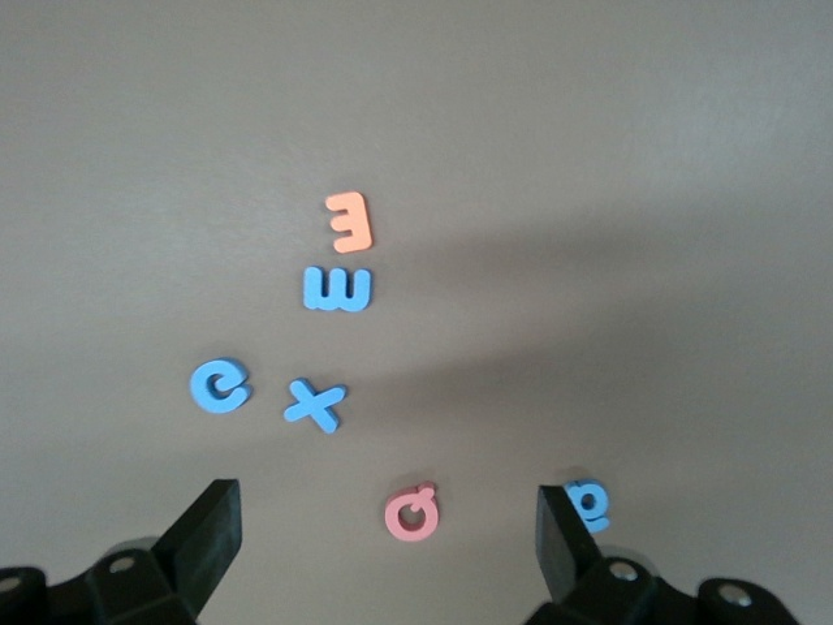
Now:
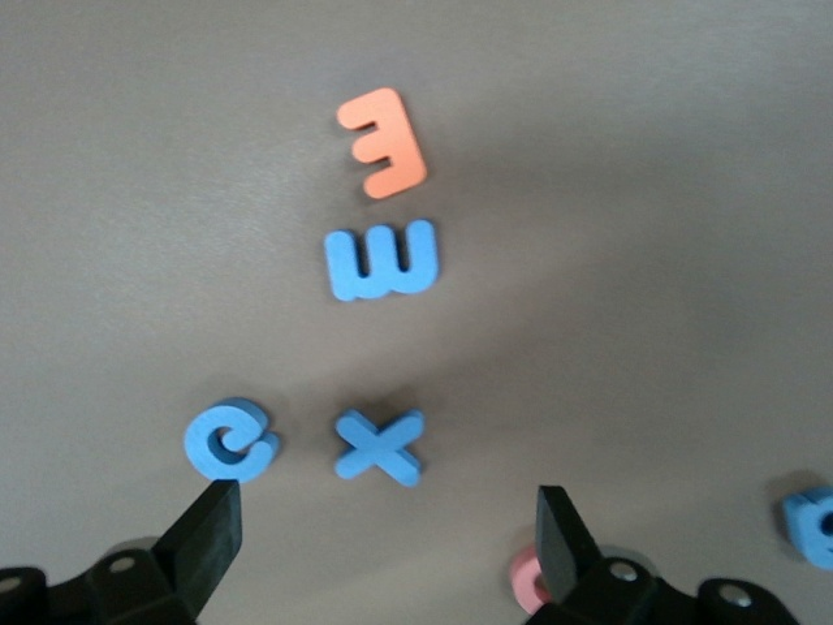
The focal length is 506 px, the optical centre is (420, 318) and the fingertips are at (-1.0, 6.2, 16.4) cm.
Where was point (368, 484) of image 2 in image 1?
[302, 427]
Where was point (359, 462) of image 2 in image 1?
[300, 412]
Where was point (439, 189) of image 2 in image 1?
[378, 254]
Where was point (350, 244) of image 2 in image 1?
[320, 275]
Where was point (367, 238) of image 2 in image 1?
[330, 274]
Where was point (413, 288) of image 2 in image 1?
[352, 308]
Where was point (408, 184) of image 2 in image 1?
[360, 247]
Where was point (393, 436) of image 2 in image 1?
[324, 399]
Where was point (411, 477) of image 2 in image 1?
[331, 427]
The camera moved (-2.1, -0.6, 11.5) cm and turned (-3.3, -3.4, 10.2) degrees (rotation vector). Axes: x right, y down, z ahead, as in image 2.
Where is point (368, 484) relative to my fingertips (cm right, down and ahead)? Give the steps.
In image 1: (302, 427)
Lens distortion: small
Without the rotation = (302, 427) rotated by (3.3, 3.4, -10.2) degrees = (352, 412)
Parallax in y = 412 − 484 = -72 px
Pixels from centre = 412 − 318 = 94 px
Depth = (focal length × move down − pixels from centre × move ahead) ÷ parallax = (506 × (-0.6) − 94 × 11.5) ÷ (-72) = (-303.6 − 1081) ÷ (-72) = -1384.6 ÷ (-72) = 19.2 cm
Right of the camera = (x − centre x) × depth ÷ focal length = (368 − 420) × 19.2 ÷ 506 = -2.0 cm
Down from the camera = (y − centre y) × depth ÷ focal length = (484 − 318) × 19.2 ÷ 506 = 6.3 cm
Offset = (right, down, depth) − fingertips = (-2.0, 6.3, 19.2) − (-1.0, 6.2, 16.4) = (-1.0, 0.1, 2.8) cm
Would the fingertips close on that exact spot? no
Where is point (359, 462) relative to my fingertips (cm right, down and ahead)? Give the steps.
In image 1: (300, 412)
Lens distortion: small
Without the rotation = (300, 412) rotated by (3.3, 3.4, -10.2) degrees = (348, 398)
Parallax in y = 398 − 462 = -64 px
Pixels from centre = 398 − 318 = 80 px
Depth = (focal length × move down − pixels from centre × move ahead) ÷ parallax = (506 × (-0.6) − 80 × 11.5) ÷ (-64) = (-303.6 − 920) ÷ (-64) = -1223.6 ÷ (-64) = 19.1 cm
Right of the camera = (x − centre x) × depth ÷ focal length = (359 − 420) × 19.1 ÷ 506 = -2.3 cm
Down from the camera = (y − centre y) × depth ÷ focal length = (462 − 318) × 19.1 ÷ 506 = 5.4 cm
Offset = (right, down, depth) − fingertips = (-2.3, 5.4, 19.1) − (-1.0, 6.2, 16.4) = (-1.3, -0.8, 2.7) cm
Would the fingertips close on that exact spot? no
